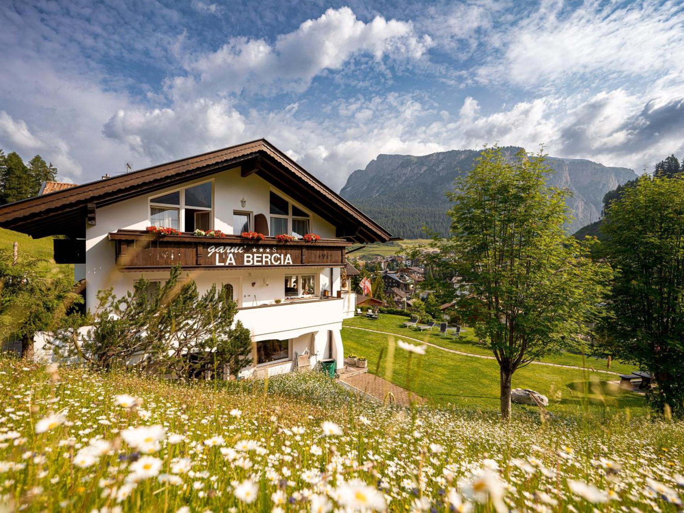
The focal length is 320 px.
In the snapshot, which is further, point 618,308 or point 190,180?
point 618,308

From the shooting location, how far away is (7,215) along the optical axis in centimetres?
793

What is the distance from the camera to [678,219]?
12318 mm

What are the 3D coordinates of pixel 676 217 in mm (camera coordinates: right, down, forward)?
(12798, -1508, 12420)

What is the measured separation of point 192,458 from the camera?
2.46 meters

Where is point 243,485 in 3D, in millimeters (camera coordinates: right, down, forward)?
(-511, 1182, 1631)

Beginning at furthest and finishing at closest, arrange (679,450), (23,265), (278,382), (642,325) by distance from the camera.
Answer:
(642,325)
(278,382)
(23,265)
(679,450)

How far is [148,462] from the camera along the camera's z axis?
5.00 feet

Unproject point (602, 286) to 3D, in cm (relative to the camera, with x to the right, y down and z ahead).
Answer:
(984, 113, 1219)

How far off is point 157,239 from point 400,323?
97.0ft

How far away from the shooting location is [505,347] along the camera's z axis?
11395mm

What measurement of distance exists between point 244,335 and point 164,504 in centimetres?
904

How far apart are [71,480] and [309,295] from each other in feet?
45.5

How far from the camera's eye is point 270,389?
9852mm

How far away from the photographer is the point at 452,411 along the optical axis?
828 centimetres

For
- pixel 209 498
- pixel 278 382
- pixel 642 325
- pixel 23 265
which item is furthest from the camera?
pixel 642 325

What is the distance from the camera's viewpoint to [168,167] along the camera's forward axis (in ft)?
33.7

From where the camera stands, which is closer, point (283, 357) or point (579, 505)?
point (579, 505)

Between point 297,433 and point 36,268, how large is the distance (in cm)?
800

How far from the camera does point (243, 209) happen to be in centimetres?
1291

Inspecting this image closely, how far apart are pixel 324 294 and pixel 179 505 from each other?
538 inches

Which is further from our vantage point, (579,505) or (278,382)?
(278,382)

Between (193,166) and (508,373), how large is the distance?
1367cm
